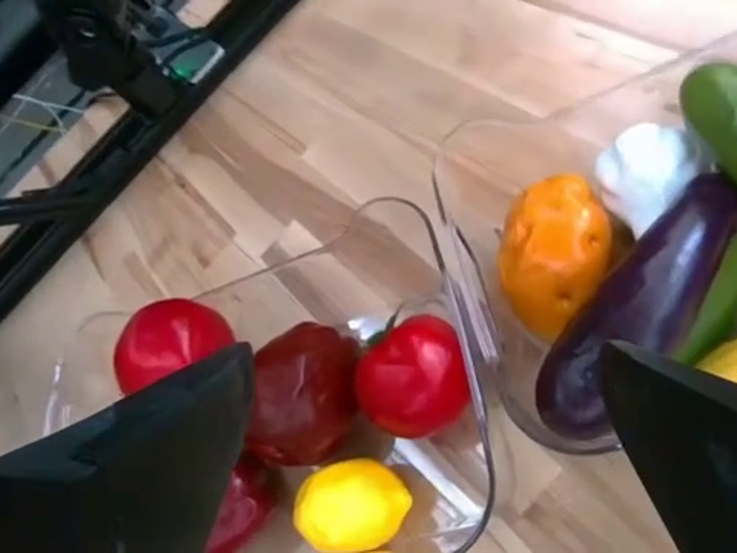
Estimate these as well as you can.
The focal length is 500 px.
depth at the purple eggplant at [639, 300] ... 8.3 inches
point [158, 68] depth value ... 20.4 inches
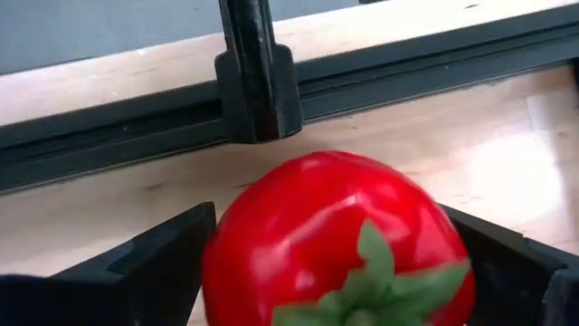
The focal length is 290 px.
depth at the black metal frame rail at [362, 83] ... 4.2 inches
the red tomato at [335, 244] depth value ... 2.7 inches
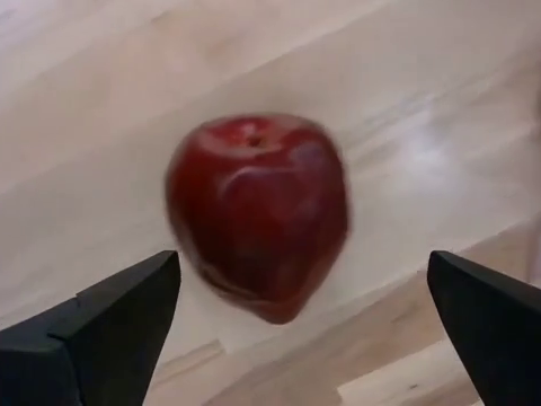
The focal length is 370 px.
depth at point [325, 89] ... 7.5 inches
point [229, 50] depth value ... 7.4 inches
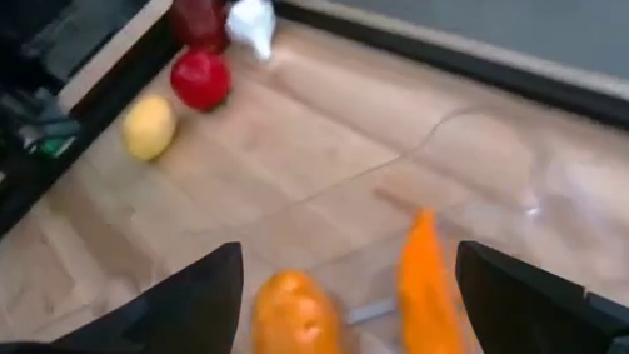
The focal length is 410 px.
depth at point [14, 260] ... 20.1 inches
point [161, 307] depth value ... 2.7 inches
